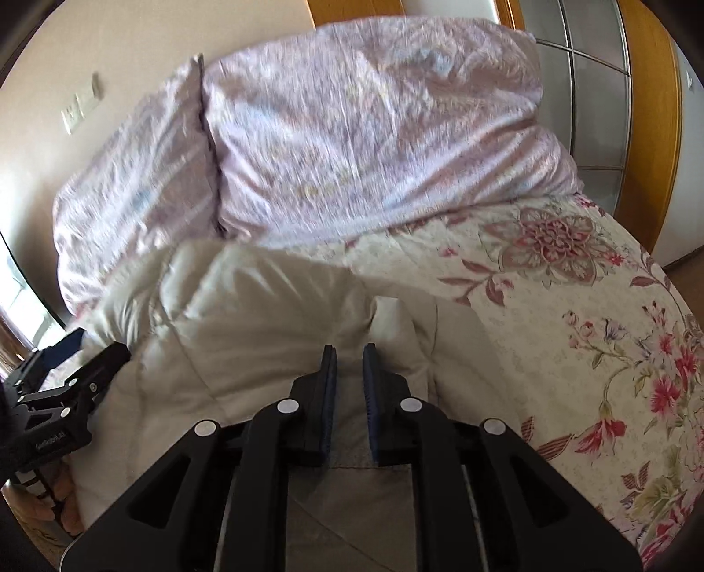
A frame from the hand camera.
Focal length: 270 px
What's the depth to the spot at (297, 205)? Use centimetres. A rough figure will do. The spot at (297, 205) lies at roughly 35 centimetres from the camera.
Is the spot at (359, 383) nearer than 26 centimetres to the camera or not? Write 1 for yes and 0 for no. 1
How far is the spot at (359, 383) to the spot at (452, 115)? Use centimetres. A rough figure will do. The segment joining the spot at (359, 383) and the spot at (452, 115) has a length of 33 centimetres.
